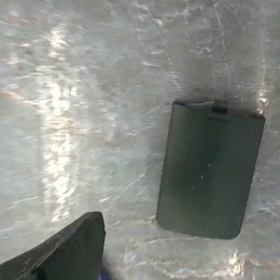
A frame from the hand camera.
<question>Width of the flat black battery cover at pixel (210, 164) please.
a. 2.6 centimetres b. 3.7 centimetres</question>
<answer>b</answer>
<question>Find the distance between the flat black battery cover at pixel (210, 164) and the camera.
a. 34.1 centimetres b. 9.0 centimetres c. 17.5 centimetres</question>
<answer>c</answer>
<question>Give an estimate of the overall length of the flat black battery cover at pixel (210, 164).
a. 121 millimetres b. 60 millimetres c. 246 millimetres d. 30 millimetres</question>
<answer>b</answer>
